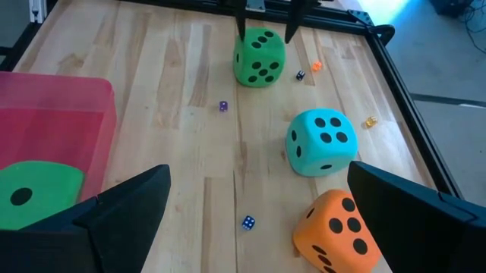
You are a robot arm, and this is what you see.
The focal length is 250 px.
Which way — left or right — should the gripper slide to line up with the pink tray at pixel (58, 113)?
left
If the pink tray at pixel (58, 113) were picked up and set down at the green die at pixel (259, 54), which way would it have moved across the image: left or right?
right
What lateral direction should the gripper take to retreat from the teal die at pixel (321, 135)?
left
Does a forward translation of 530 millimetres leave the gripper's fingertips short of the point level with the pink tray at pixel (58, 113)?
no
Say whether the pink tray at pixel (58, 113) appears up or down from the green die at pixel (259, 54) in the image.
down
